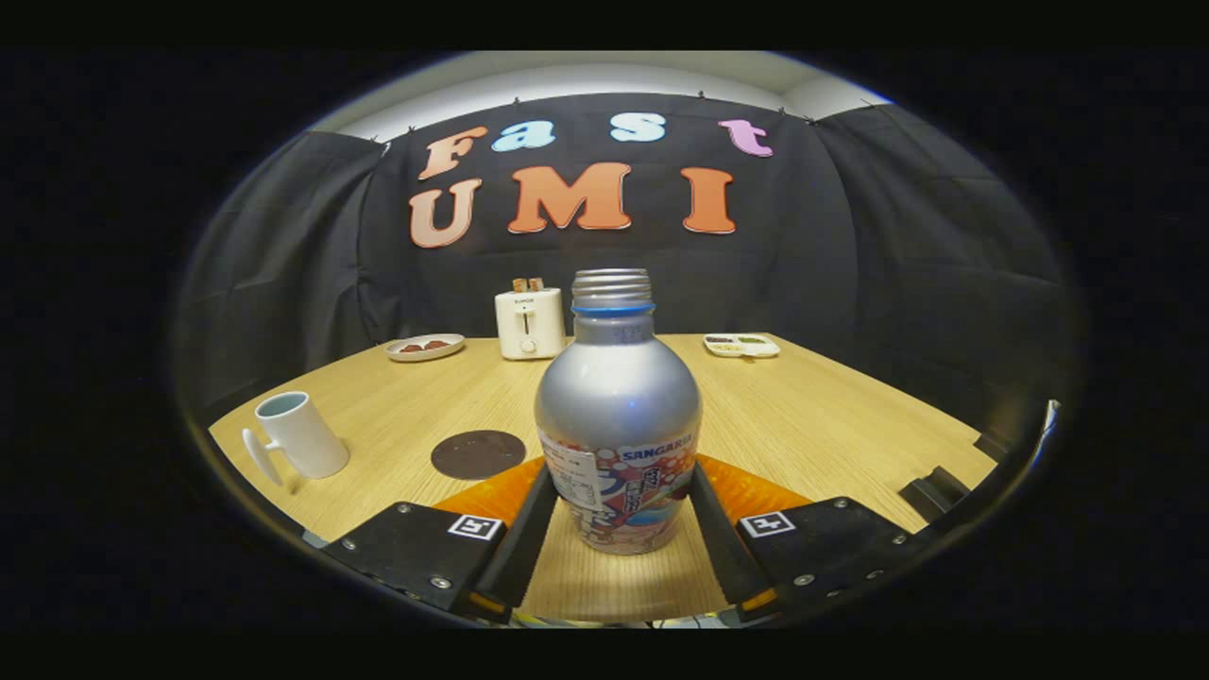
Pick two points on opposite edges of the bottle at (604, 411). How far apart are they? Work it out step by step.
True size: about 6.4 cm
Edge pixels: (535, 411), (701, 411)
Apparent size = 701 - 535 = 166 px
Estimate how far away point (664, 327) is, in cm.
93.7
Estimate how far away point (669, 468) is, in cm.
11.1
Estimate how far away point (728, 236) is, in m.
0.848
